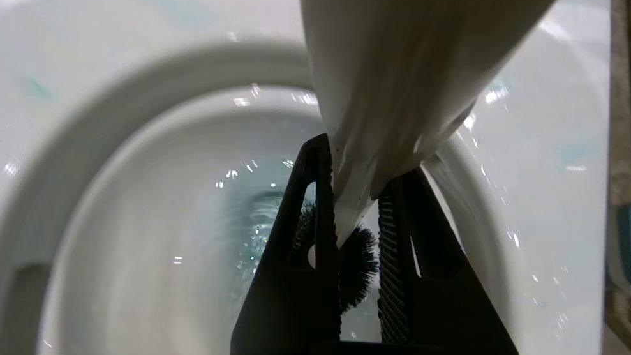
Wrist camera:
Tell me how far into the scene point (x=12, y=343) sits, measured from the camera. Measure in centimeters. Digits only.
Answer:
24
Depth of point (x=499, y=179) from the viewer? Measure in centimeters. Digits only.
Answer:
23
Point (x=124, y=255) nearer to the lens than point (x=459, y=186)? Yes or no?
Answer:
No
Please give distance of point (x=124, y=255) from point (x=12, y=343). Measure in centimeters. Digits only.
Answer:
9
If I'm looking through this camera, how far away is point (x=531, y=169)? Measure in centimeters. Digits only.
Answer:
23
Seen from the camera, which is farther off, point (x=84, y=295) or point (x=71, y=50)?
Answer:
point (x=84, y=295)
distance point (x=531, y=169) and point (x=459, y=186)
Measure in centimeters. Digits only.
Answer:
4
